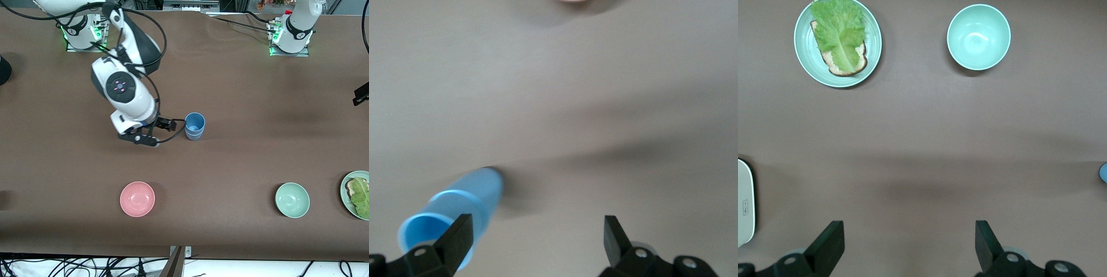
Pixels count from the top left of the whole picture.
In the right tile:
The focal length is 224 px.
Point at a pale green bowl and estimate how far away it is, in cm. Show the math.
Location: (979, 36)
Endpoints: (946, 37), (1010, 37)
Apparent size = 1010 - 946 = 64 px
Physical size ≈ 13.7 cm
Depth = focal length · physical size / apparent size = 224 · 13.7 / 64 = 47.9 cm
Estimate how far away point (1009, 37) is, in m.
0.47
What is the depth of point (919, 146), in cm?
56.3
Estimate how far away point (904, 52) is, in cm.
53.0
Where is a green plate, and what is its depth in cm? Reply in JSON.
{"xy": [803, 57], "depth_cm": 51.6}
